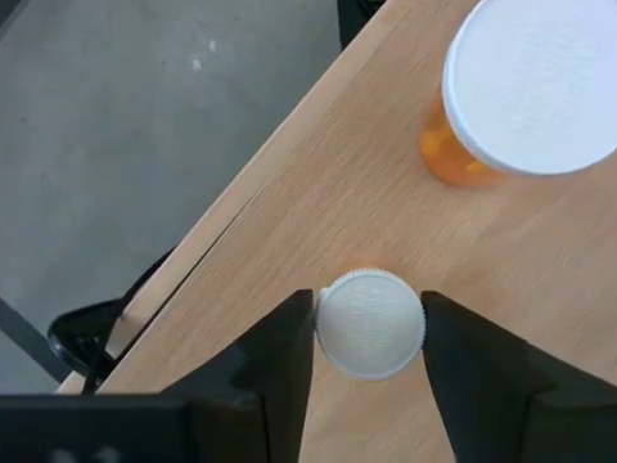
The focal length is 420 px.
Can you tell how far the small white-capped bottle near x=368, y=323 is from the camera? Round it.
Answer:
10 cm or so.
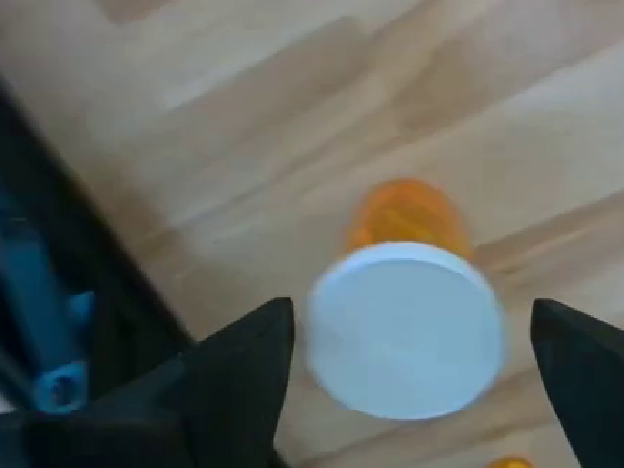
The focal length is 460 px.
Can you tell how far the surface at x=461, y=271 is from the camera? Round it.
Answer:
9 cm or so.
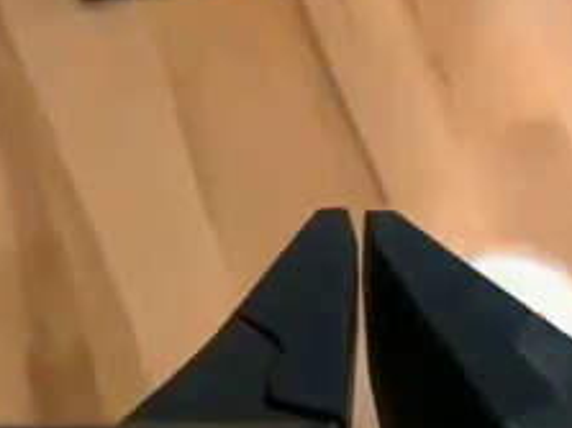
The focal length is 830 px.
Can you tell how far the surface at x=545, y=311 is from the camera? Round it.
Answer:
27 cm or so.
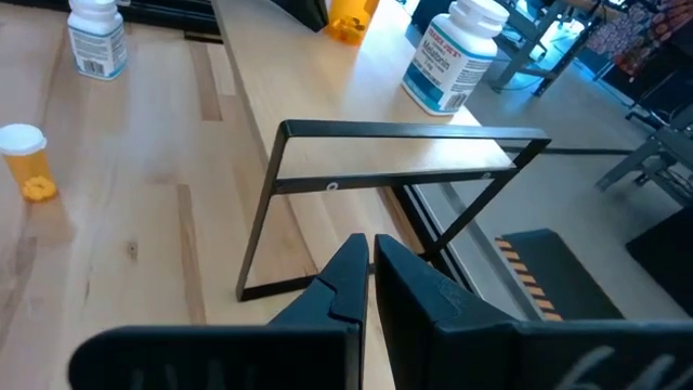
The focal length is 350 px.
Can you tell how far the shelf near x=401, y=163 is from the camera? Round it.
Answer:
23 cm or so.
